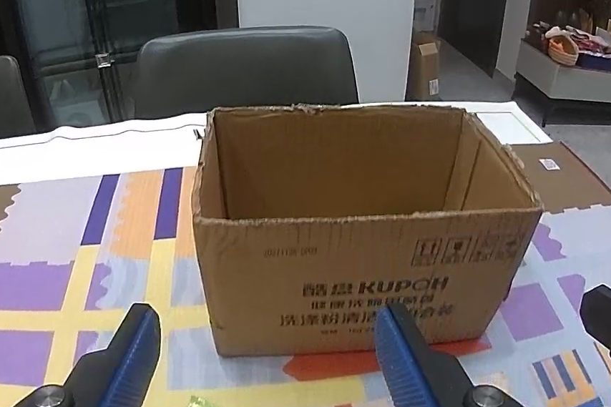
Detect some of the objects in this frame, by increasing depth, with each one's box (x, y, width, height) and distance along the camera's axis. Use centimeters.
- brown cardboard box: [192, 106, 349, 249], 25.4 cm
- dark gray chair: [135, 26, 223, 93], 71.5 cm
- brown cardboard box: [407, 32, 33, 68], 153.1 cm
- wicker basket: [547, 34, 31, 33], 186.3 cm

